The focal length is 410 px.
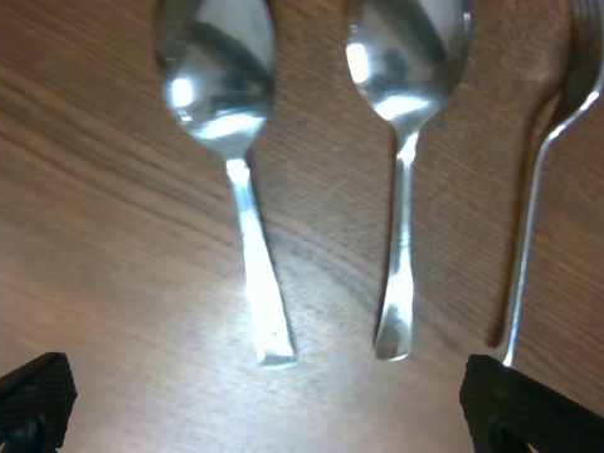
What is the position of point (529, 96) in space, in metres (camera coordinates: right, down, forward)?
(0.086, -0.050, 0.164)

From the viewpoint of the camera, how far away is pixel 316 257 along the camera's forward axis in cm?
19.1

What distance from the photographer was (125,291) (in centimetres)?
19.2

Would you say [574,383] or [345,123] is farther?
[574,383]

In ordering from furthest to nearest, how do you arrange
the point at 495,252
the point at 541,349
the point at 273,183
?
1. the point at 541,349
2. the point at 495,252
3. the point at 273,183

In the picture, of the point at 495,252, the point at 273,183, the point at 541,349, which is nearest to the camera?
the point at 273,183

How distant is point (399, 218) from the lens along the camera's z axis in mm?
184

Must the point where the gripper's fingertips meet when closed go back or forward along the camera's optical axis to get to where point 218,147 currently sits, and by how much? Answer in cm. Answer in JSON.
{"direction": "forward", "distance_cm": 6.7}

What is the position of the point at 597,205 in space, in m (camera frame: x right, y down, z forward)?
(0.127, -0.009, 0.189)

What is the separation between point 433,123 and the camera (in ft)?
0.545

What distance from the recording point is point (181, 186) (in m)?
0.170

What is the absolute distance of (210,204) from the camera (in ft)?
0.572

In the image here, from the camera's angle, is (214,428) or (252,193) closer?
(252,193)

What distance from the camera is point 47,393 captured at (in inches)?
3.15

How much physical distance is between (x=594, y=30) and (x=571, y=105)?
26 millimetres

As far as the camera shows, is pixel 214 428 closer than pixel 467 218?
No

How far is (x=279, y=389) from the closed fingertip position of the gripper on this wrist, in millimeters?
148

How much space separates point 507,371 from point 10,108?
184mm

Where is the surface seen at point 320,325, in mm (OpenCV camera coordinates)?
(9, 50, 210)

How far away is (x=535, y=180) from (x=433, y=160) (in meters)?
0.046

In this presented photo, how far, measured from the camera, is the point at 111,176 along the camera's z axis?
0.165 m

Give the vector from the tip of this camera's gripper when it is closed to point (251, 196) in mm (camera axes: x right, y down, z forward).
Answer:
(-13, -47, 79)

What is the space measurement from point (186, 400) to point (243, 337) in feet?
0.194

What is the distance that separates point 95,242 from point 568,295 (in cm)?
22.8

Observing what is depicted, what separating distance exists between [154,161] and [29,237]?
72mm

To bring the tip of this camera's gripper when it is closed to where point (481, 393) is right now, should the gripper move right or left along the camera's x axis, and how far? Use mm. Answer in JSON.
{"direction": "right", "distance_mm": 48}

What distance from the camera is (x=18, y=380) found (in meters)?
0.072
